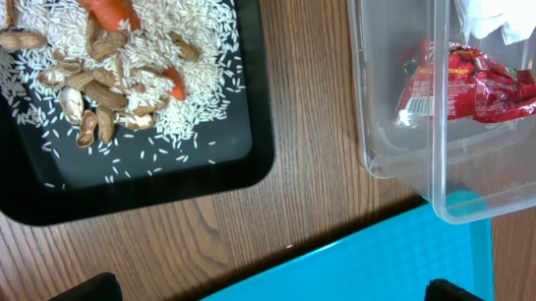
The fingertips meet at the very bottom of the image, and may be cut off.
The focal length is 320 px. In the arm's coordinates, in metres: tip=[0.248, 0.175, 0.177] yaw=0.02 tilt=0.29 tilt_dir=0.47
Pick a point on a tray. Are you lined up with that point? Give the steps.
Tray: pixel (18, 167)
Spot straight below the gripper: (216, 147)
Error right in the picture ≈ -0.140 m
Error up in the picture ≈ -0.005 m
Picture right, in the arm's axes = (cos(yaw), sin(yaw)) = (cos(0.02), sin(0.02)) = (1.000, 0.020)
Picture up, in the arm's axes = (-sin(yaw), cos(yaw)) = (-0.020, 1.000)
Move = error right * picture right + error up * picture up = -0.140 * (1.000, 0.020) + (-0.005) * (-0.020, 1.000) = (-0.140, -0.008) m
New position = tip + move = (0.248, 0.175) + (-0.140, -0.008) = (0.108, 0.167) m
Length of the move = sqrt((-0.140)^2 + (-0.008)^2) = 0.140 m
Lined up (within 0.02 m)? 0.140 >= 0.02, so no
